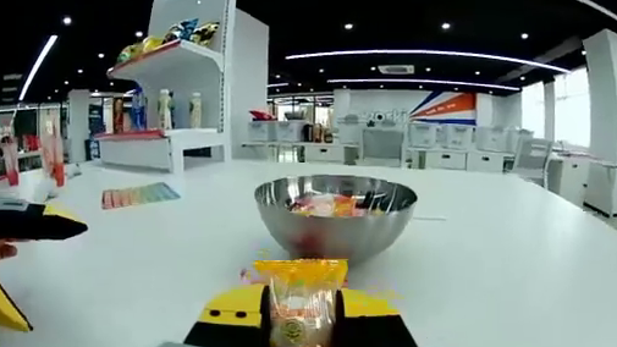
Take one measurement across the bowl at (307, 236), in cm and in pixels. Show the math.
Physical span: about 15.3 cm
Edge pixels: (259, 211), (405, 225)
Apparent span = sqrt((405 - 259)^2 + (225 - 211)^2) = 147 px
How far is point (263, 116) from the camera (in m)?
2.843
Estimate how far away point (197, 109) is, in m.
1.139
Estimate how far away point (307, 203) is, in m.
0.365
